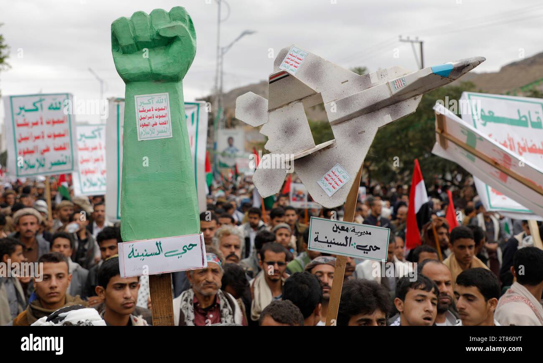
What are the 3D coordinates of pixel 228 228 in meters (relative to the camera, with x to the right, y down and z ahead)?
(-0.44, 0.48, 5.96)

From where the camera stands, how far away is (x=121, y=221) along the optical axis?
9.07ft

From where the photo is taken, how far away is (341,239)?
9.34ft

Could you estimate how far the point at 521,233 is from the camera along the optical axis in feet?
25.2

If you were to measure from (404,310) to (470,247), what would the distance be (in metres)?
2.15

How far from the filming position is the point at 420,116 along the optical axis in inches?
998

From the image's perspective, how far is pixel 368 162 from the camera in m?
29.2

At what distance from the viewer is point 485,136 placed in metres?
4.02

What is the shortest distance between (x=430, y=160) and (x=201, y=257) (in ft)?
73.2

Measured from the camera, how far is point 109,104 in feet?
20.2

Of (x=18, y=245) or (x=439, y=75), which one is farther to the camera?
(x=18, y=245)

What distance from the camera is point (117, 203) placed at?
5945 mm

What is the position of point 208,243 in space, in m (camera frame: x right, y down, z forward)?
(-0.73, 0.72, 6.64)

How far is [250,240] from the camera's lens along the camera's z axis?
806 centimetres

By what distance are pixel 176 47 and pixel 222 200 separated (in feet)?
26.1

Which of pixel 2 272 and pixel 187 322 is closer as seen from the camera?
pixel 187 322

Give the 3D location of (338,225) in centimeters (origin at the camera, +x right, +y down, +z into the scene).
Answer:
(33, 22, 284)

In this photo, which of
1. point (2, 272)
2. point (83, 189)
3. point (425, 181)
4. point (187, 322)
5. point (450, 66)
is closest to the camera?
point (450, 66)

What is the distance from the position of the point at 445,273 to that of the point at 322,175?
220 cm

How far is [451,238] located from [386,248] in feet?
10.3

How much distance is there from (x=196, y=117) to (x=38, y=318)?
10.8 feet

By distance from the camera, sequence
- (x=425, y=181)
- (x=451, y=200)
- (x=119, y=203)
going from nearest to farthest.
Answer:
(x=119, y=203) < (x=451, y=200) < (x=425, y=181)

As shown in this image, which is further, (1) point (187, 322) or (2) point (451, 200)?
(2) point (451, 200)
